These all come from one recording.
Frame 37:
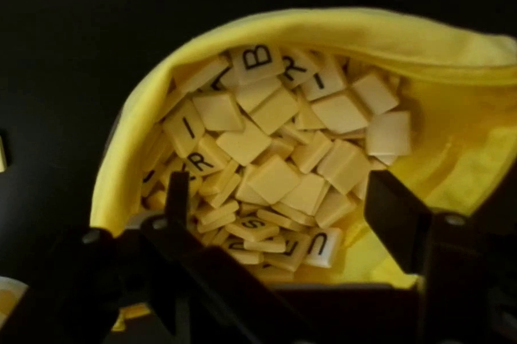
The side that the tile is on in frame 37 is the right.
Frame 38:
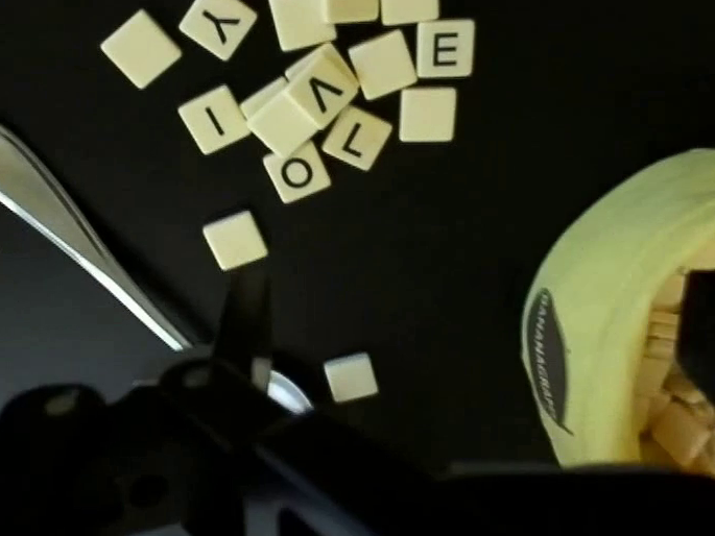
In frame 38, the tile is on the left.
